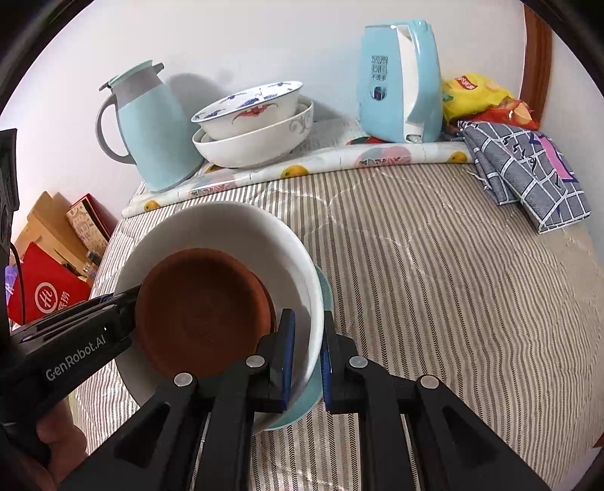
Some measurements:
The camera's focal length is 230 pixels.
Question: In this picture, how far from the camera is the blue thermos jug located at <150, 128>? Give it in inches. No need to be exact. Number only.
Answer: 11

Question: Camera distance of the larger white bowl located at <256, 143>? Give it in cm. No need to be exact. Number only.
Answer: 26

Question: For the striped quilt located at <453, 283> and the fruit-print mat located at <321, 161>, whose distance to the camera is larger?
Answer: fruit-print mat

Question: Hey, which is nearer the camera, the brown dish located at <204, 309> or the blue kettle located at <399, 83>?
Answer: brown dish

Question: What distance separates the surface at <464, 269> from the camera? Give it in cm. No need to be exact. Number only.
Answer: 20

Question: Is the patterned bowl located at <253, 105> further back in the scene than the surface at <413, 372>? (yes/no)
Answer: yes

